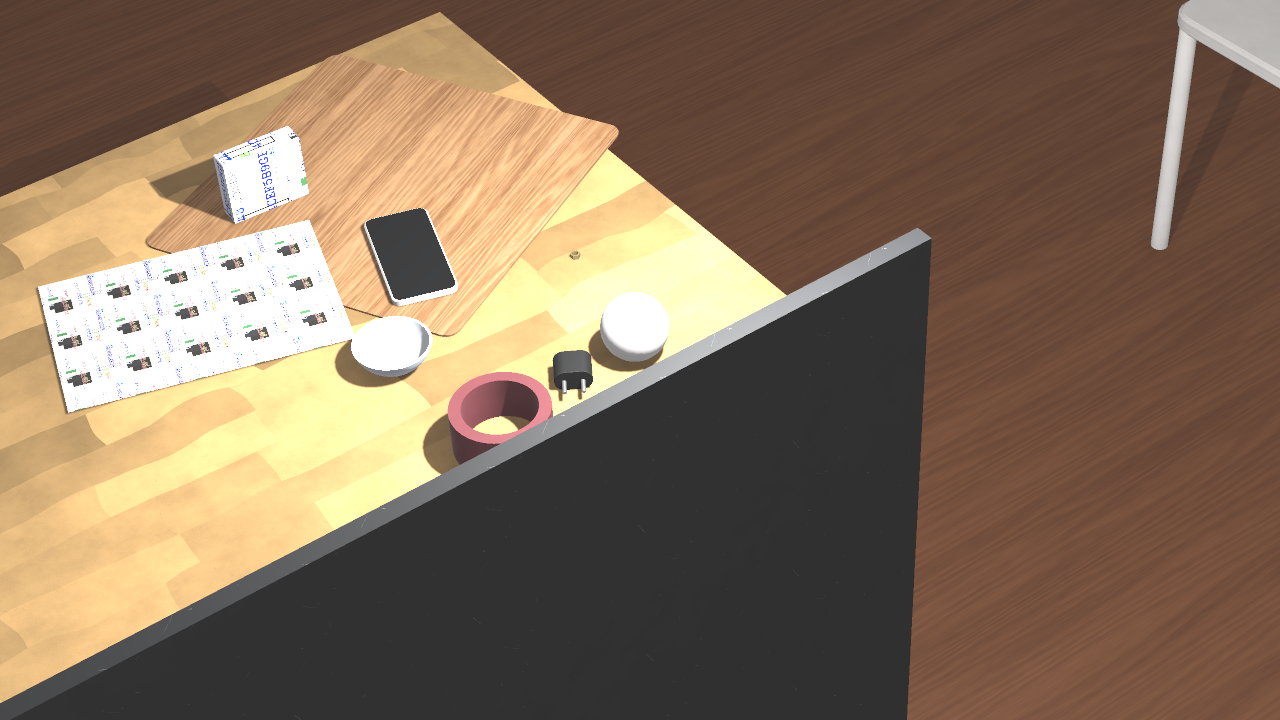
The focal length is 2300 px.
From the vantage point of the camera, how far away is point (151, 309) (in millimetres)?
2414

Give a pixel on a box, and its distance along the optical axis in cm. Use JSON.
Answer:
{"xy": [261, 174], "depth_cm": 249.6}

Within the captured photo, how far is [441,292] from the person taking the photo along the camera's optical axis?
94.60 inches

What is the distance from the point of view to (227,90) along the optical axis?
428.2cm

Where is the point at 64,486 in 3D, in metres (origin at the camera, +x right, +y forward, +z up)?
(-0.558, 2.227, -0.123)

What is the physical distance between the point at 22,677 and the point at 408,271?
616mm

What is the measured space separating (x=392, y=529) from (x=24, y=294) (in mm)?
737

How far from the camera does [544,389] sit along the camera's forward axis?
7.308 feet

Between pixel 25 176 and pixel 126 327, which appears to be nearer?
pixel 126 327

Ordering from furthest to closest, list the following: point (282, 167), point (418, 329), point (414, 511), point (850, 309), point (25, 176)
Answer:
point (25, 176)
point (282, 167)
point (418, 329)
point (850, 309)
point (414, 511)

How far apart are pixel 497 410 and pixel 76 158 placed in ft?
6.938

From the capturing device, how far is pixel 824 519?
228.1cm

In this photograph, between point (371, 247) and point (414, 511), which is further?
point (371, 247)

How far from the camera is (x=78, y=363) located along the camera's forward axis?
2.355 m

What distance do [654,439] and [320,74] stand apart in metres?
0.879

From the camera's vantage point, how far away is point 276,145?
2.486m

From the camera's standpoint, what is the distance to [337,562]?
188.3 centimetres

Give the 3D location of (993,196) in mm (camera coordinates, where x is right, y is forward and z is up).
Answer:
(607, 3945, 281)
